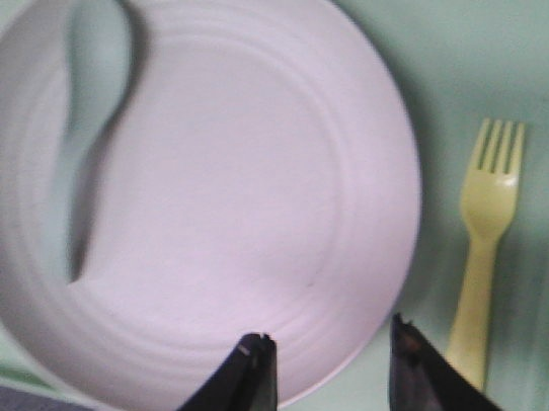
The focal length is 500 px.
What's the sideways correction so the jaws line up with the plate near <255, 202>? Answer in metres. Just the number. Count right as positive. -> -0.038
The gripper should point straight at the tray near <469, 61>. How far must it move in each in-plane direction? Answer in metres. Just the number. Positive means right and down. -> (0.070, -0.062)
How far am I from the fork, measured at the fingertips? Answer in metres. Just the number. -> 0.161
